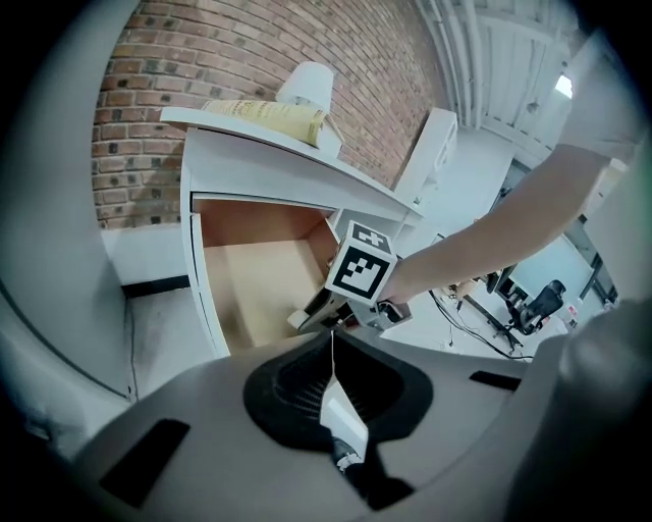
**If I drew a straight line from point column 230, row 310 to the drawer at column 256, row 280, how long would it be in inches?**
Around 3.1in, point to point.

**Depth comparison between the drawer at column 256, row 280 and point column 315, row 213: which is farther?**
It's point column 315, row 213.

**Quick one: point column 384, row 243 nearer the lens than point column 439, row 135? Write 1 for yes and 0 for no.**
1

